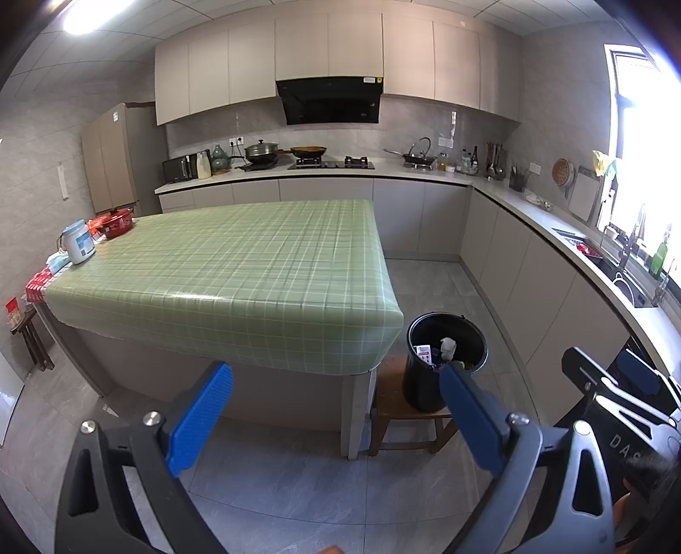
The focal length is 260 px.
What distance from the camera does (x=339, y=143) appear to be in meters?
2.194

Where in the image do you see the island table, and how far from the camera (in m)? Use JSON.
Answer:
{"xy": [238, 273], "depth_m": 0.558}

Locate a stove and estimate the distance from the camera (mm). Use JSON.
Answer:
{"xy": [332, 164], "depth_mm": 2020}

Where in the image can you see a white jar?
[79,242]

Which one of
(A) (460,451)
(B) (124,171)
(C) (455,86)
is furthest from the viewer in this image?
(B) (124,171)

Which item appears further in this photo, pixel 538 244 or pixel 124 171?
pixel 124 171

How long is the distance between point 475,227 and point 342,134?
1.459 m

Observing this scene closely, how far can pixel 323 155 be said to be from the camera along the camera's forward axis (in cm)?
226.7

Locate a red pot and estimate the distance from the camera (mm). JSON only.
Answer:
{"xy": [115, 222], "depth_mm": 839}

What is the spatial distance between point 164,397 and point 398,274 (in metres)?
1.900

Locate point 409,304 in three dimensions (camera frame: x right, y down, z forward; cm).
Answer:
(55.3, 9.3, 179.6)

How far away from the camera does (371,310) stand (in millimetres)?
457

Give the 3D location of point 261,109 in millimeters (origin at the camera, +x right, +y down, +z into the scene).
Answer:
(-673, -1748, 2005)

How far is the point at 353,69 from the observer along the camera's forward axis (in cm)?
150.3

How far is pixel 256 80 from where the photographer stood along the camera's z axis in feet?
5.181

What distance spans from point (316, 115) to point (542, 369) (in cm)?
257.0

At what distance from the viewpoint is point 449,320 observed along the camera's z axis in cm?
72.0

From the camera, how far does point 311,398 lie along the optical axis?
2.930 feet

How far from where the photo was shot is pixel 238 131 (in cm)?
214.4

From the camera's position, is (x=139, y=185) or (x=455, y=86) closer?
(x=455, y=86)

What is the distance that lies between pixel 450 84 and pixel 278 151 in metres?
1.624
